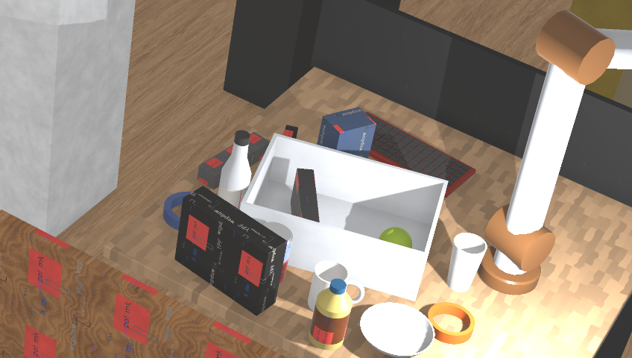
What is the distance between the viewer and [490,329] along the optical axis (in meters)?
2.751

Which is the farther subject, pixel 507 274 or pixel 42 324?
pixel 507 274

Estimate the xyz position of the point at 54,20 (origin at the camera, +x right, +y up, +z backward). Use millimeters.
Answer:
(-651, 395, -3480)

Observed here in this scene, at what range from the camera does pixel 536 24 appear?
212.22 inches

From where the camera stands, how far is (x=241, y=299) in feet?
8.789

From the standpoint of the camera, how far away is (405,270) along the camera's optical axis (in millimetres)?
2741

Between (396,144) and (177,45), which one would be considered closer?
(396,144)

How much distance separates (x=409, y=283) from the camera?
2.757m

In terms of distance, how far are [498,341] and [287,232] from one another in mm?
464

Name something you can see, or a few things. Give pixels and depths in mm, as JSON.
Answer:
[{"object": "bottle", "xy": [331, 316], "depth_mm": 2577}, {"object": "box", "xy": [230, 250], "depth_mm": 2639}]

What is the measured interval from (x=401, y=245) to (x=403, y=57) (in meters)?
0.686

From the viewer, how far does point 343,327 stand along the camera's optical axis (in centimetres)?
260.7

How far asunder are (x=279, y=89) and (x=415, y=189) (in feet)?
5.529

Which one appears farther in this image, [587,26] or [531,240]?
[531,240]

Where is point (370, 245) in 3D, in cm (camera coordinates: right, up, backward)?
(10.6, -13.0, -272.7)

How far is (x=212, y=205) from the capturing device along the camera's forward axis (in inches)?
104.71

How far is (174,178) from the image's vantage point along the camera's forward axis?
167.72 inches

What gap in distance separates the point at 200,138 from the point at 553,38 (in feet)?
6.862
